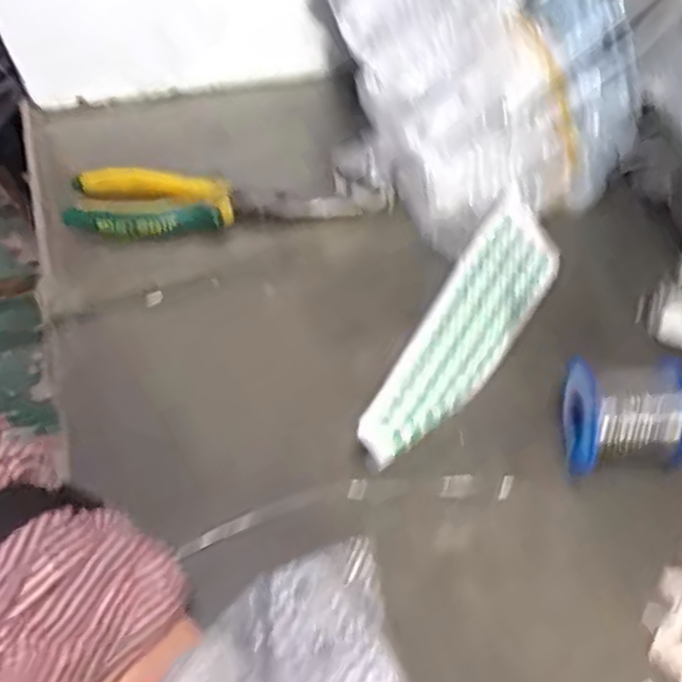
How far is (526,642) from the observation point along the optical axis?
38.4 cm

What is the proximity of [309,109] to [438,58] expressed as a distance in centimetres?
15.3

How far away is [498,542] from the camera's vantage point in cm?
41.4

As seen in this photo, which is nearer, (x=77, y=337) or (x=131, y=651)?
(x=131, y=651)

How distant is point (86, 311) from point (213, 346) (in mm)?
90

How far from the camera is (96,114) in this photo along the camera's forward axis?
0.627m

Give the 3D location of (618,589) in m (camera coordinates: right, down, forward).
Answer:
(0.155, 0.138, 0.392)

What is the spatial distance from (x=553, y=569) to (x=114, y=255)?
0.356 m

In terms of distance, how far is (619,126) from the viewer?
1.639 feet

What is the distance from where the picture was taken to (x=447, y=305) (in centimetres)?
45.4

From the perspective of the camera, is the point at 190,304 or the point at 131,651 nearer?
the point at 131,651

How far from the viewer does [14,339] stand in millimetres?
1473

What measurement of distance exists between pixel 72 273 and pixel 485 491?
31.3 centimetres

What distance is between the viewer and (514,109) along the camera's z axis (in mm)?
478

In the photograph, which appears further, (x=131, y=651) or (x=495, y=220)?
(x=495, y=220)

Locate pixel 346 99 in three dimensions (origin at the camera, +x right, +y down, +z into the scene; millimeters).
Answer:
(9, -202, 620)

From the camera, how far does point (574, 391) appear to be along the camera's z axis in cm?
42.0

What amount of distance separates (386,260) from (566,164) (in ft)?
0.478

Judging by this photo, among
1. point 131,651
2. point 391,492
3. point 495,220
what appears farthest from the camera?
point 495,220

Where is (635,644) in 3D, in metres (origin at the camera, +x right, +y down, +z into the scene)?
(0.158, 0.162, 0.374)

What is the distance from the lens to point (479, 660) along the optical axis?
0.381m

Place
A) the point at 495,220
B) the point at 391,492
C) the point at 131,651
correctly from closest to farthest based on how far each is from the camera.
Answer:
the point at 131,651, the point at 391,492, the point at 495,220

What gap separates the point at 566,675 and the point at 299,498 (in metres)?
0.172
